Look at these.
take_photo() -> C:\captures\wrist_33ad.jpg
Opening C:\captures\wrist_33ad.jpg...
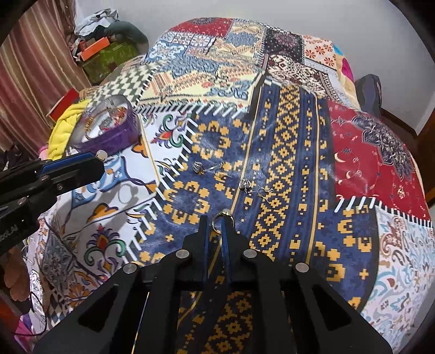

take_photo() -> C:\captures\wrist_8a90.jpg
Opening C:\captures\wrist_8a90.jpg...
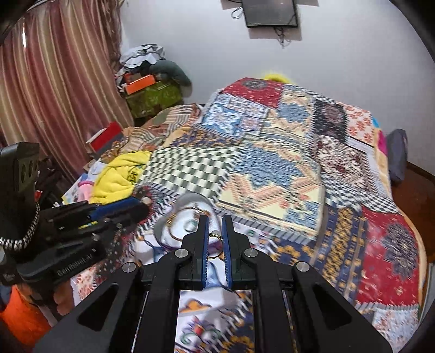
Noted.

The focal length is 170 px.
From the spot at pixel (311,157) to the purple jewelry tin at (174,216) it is 35.0 centimetres.
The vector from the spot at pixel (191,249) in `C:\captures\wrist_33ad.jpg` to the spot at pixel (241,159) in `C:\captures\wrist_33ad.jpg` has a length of 10.5 centimetres.
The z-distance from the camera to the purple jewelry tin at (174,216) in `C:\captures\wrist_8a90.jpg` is 24.7 centimetres.
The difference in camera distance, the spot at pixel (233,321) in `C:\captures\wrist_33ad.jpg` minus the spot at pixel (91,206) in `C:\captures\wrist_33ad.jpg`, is -6.6 centimetres.
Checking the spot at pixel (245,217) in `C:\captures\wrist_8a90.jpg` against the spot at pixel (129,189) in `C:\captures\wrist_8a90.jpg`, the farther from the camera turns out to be the spot at pixel (129,189) in `C:\captures\wrist_8a90.jpg`.
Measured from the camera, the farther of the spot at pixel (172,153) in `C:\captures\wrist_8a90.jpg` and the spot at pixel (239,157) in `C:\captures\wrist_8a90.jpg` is the spot at pixel (172,153) in `C:\captures\wrist_8a90.jpg`.
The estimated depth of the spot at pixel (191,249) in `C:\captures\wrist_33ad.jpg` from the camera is 8.4 centimetres.
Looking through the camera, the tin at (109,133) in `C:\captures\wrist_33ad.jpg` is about 16.0 centimetres away.
